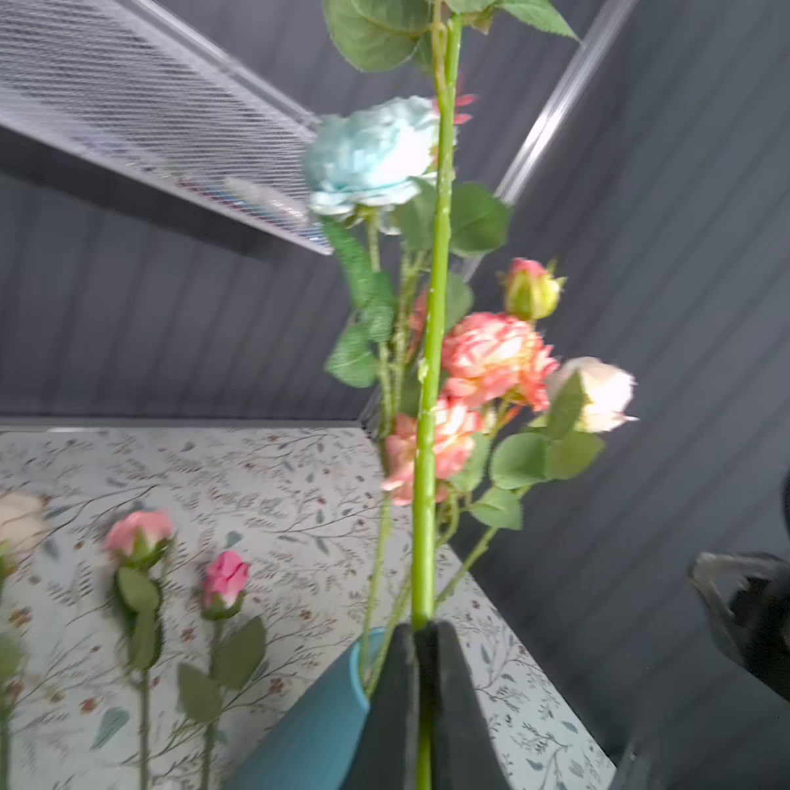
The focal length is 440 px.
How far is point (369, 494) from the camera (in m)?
0.820
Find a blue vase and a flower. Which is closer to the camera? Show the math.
Blue vase: pixel (304, 755), depth ≈ 30.0 cm
Flower: pixel (370, 152), depth ≈ 21.5 cm
Compare the depths: 21.5 < 30.0
Closer: flower
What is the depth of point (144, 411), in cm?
68.2
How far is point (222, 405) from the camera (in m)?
0.770
